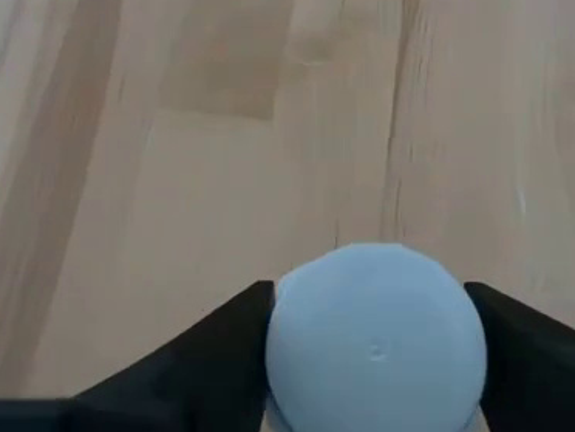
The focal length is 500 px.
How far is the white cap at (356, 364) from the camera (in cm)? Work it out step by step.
True span: about 3.8 cm
Edges: (268, 367), (486, 360)
Span in the image = sqrt((486 - 268)^2 + (367 - 360)^2) = 218 px
Distance from the camera = focal length * true span / span in the image = 500 * 3.8 / 218 = 8.7 cm
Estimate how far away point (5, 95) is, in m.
0.199
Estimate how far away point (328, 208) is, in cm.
18.3
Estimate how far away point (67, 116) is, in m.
0.196
